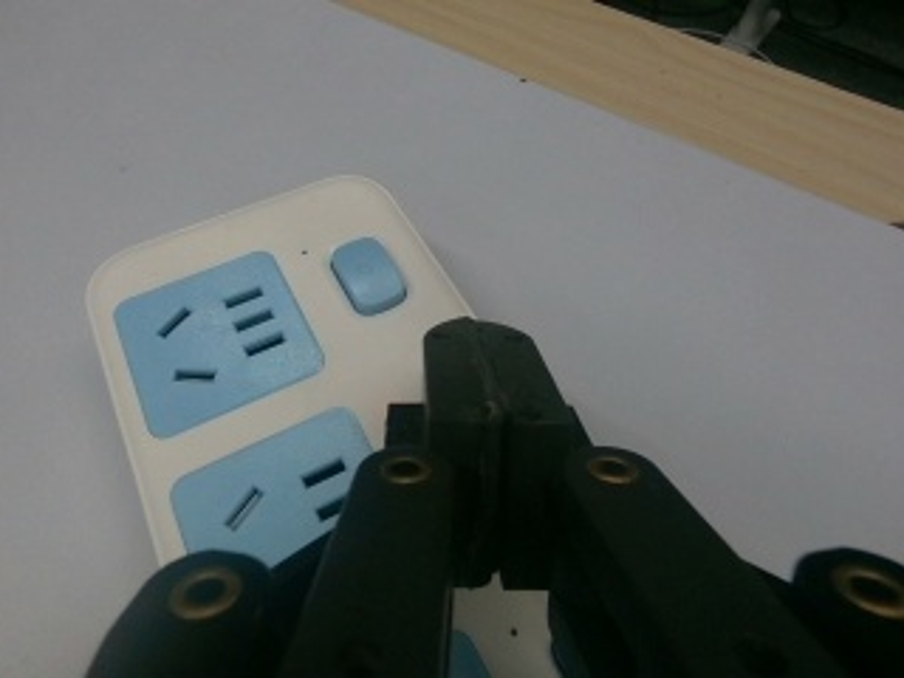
The small blue rocker switch at pixel (x=368, y=272) lies at roughly 12.7 cm from the camera.
In reality, the small blue rocker switch at pixel (x=368, y=272) is 1.2 cm wide.
